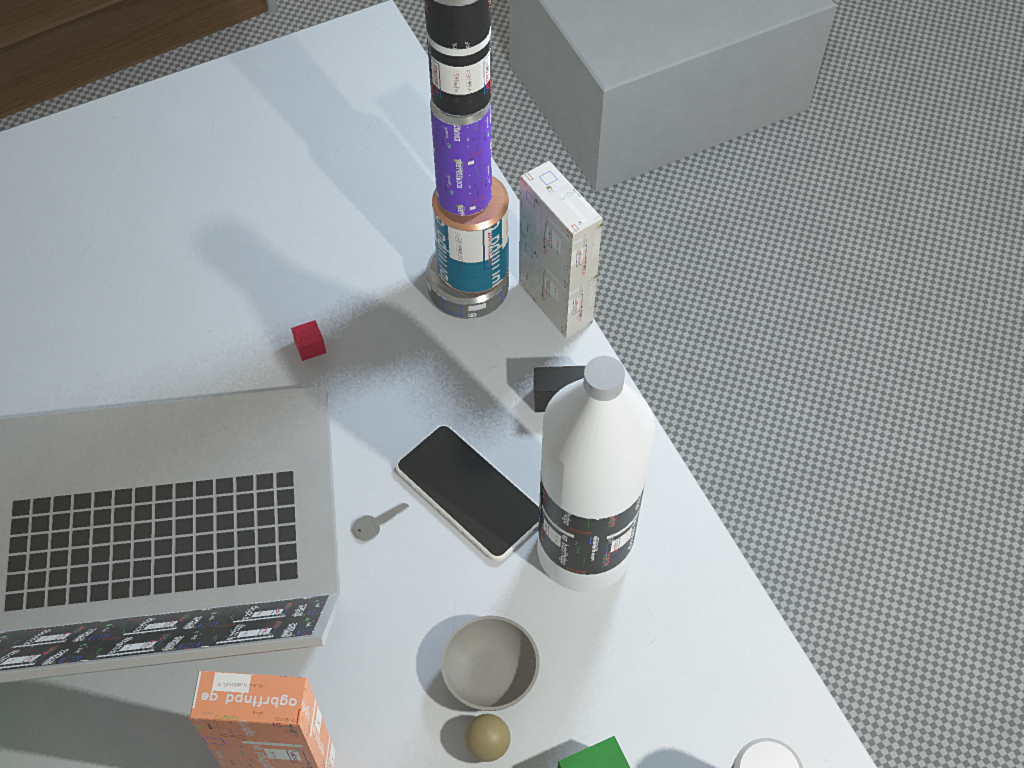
Measured from the camera, the key at (374,524) is 4.2 ft away.
Comparing how far the phone at (470,492) and the box at (260,721) are from the camera, the nearer is the box.
From the viewpoint of this photo, point (227,131) is 5.0 ft away.
